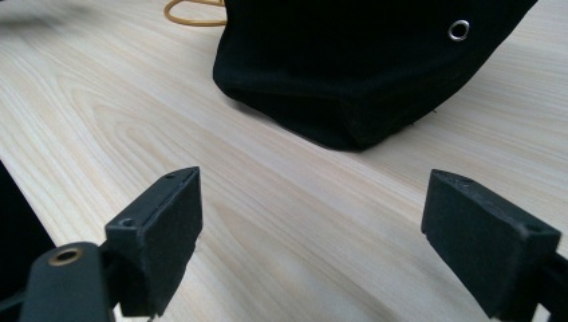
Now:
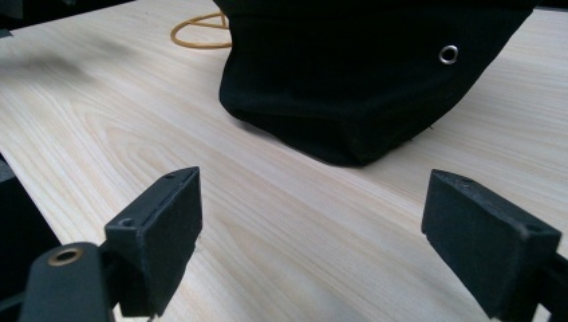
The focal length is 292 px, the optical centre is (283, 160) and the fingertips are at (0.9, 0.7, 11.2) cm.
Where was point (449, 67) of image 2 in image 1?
[458, 45]
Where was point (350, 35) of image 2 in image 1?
[353, 8]
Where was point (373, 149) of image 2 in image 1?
[372, 132]
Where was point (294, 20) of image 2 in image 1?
out of view
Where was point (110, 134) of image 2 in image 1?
[98, 112]
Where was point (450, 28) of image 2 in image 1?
[462, 2]
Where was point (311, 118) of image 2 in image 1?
[308, 98]
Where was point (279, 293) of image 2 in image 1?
[271, 280]
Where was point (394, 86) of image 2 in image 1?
[398, 65]
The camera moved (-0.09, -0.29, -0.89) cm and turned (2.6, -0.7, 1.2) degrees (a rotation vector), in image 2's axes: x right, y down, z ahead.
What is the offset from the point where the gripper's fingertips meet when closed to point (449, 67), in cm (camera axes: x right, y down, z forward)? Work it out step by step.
Match in image 1: (458, 45)
Lens distortion: small, but the shift is too small to rely on once the turn is undone
Estimated depth ≈ 14.6 cm
Right of the camera = (x − centre x) × depth / focal length = (449 − 283) × 14.6 / 292 = 8.3 cm
Down from the camera = (y − centre y) × depth / focal length = (67 − 160) × 14.6 / 292 = -4.6 cm
From the fingertips = (right, down, depth) − fingertips = (8.3, -4.6, 14.6) − (0.9, 0.7, 11.2) = (7.4, -5.3, 3.4) cm
Between the fingers? no
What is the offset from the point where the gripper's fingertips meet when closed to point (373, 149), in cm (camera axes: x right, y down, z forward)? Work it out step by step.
Match in image 1: (372, 132)
Lens distortion: small
With the camera's turn undone = (372, 132) rotated by (-2.6, 0.7, -1.2) degrees = (375, 143)
Shift in y = 143 − 149 = -6 px, too small to triangulate
Estimated depth ≈ 18.3 cm
Right of the camera = (x − centre x) × depth / focal length = (373 − 283) × 18.3 / 292 = 5.6 cm
Down from the camera = (y − centre y) × depth / focal length = (149 − 160) × 18.3 / 292 = -0.7 cm
From the fingertips = (right, down, depth) − fingertips = (5.6, -0.7, 18.3) − (0.9, 0.7, 11.2) = (4.7, -1.4, 7.1) cm
Between the fingers? no
